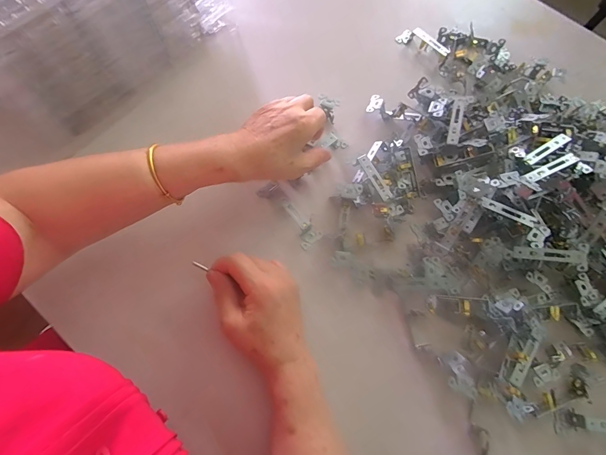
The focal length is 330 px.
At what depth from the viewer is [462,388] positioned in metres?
0.359

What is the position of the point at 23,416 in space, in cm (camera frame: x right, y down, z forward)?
(-17.4, 11.8, 20.4)

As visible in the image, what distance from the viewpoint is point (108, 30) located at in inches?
15.30

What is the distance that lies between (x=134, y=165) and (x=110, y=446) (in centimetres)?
23.5

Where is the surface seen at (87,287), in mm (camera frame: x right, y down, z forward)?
(-261, 72, 397)

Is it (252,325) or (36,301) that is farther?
(36,301)

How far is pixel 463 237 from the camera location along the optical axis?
42.7cm

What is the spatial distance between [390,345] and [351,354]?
0.046m

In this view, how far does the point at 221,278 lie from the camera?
13.98 inches

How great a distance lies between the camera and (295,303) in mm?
360

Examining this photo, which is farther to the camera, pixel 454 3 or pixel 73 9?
pixel 454 3

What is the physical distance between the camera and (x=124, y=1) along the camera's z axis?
1.257 feet

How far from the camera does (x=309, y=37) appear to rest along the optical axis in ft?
1.895

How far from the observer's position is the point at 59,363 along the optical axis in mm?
251

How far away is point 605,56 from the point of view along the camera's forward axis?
21.07 inches

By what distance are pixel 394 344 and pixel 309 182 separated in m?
0.235

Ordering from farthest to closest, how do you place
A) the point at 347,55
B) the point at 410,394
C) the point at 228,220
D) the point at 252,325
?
the point at 347,55, the point at 228,220, the point at 410,394, the point at 252,325

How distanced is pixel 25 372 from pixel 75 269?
196mm

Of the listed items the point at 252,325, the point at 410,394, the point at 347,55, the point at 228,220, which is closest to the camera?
the point at 252,325

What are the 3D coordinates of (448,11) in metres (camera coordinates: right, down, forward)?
(0.254, -0.378, 0.575)

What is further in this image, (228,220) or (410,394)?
(228,220)

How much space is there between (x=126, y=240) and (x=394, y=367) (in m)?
0.366

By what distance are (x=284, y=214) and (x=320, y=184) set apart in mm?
69
